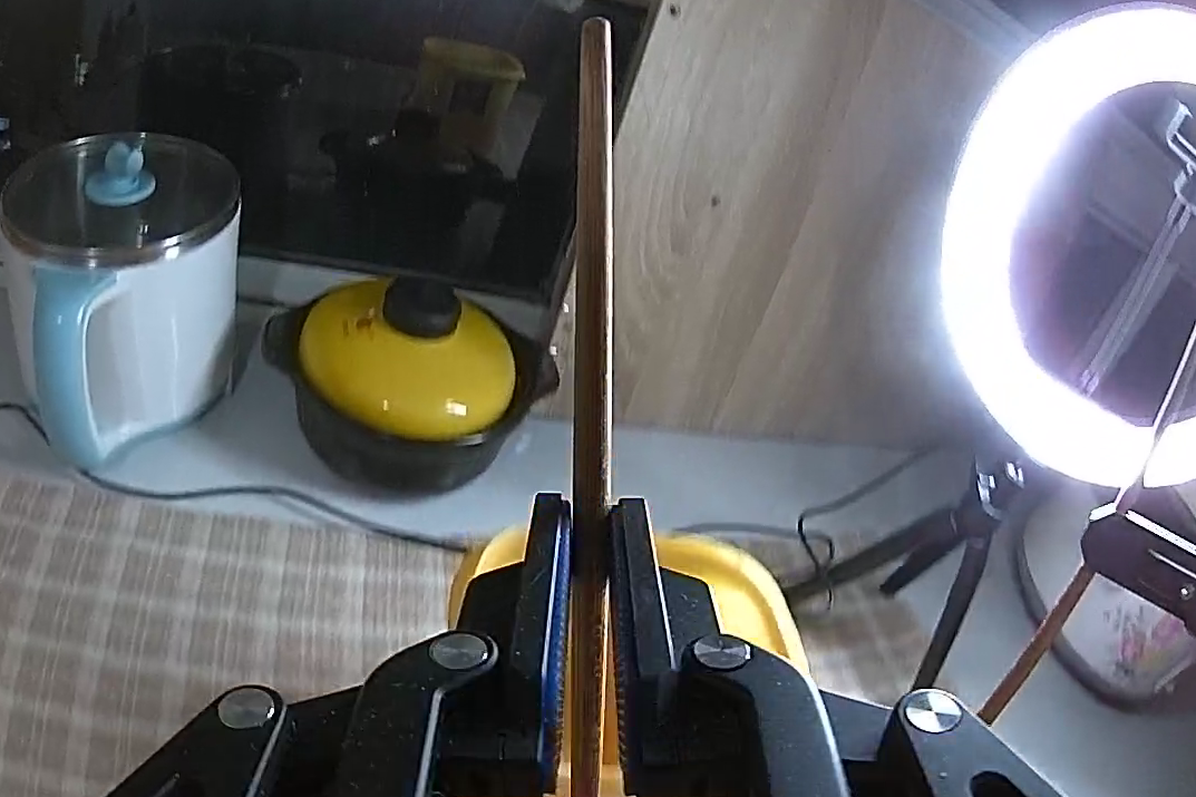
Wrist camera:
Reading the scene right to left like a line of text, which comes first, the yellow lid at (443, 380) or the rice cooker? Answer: the yellow lid
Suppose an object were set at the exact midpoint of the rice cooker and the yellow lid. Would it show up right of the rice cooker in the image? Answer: yes
